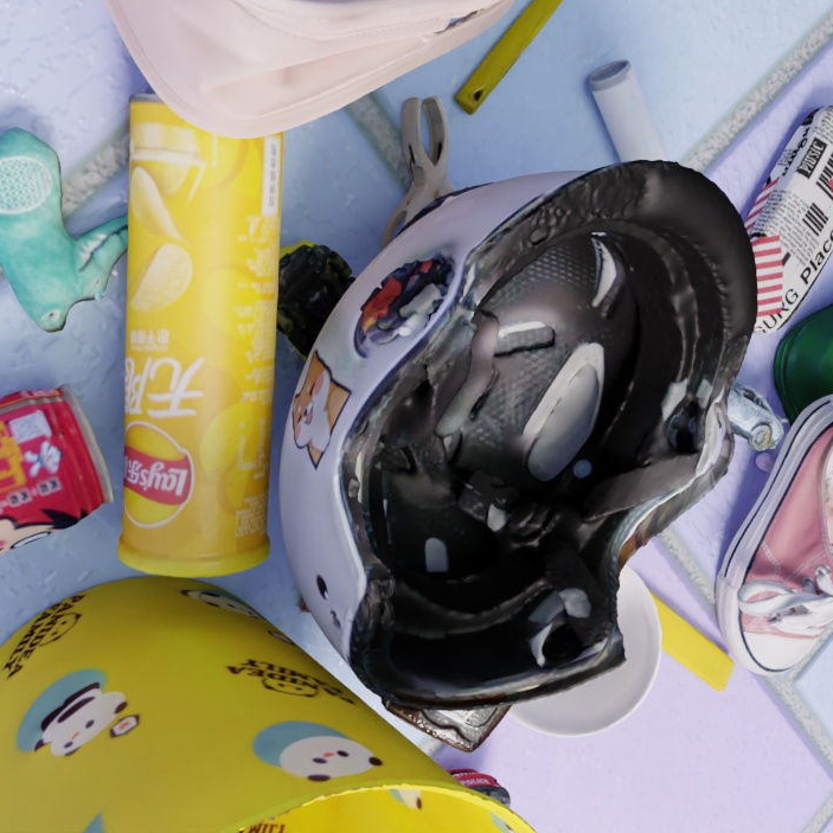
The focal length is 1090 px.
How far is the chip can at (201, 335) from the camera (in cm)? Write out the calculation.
Edge pixels: (204, 131), (195, 576)
Physical size parallel to the image plane ≈ 20.7 cm
Size in pixels = √((204 - 195)² + (576 - 131)²) = 445 px
Depth = focal length × physical size / size in pixels = 1090 × 20.7 / 445 = 50.7 cm
